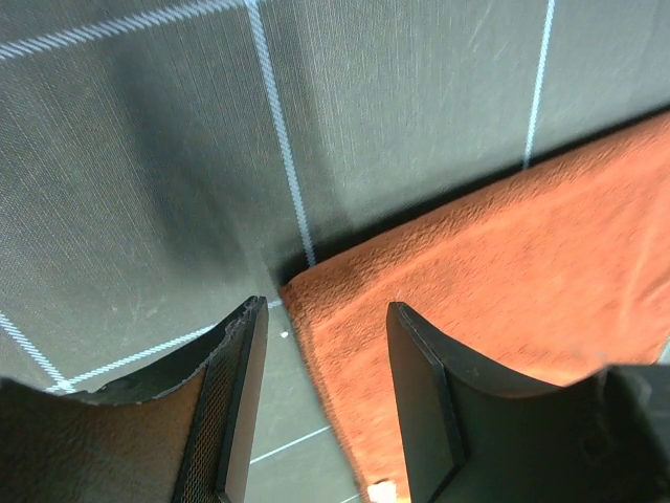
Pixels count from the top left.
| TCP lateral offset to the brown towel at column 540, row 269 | right by 4.5 in |
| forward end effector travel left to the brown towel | 2.0 in |
